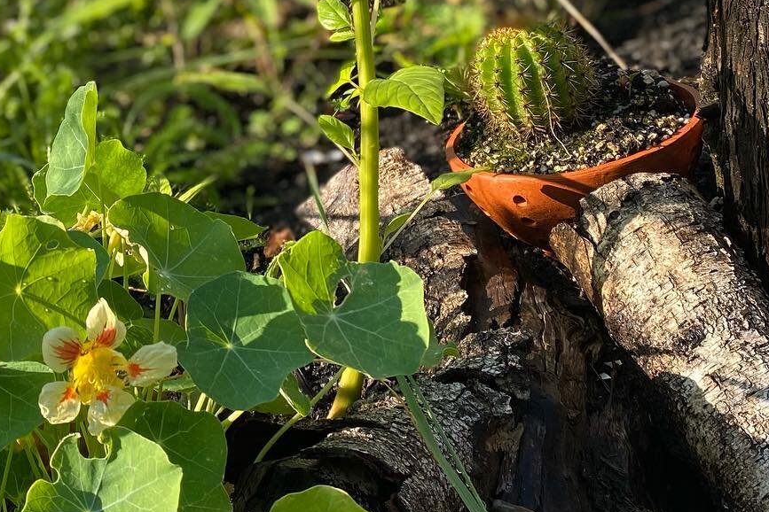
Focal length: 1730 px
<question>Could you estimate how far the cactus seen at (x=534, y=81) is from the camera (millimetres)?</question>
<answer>about 793 mm</answer>
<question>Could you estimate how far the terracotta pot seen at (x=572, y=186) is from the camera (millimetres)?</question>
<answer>about 765 mm</answer>
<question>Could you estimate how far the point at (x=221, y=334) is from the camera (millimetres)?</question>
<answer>about 581 mm</answer>
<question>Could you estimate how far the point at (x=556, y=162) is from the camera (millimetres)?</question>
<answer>about 779 mm</answer>
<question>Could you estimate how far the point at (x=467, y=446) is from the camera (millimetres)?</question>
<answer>about 658 mm</answer>
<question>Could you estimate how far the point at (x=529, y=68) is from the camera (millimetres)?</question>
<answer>about 794 mm</answer>
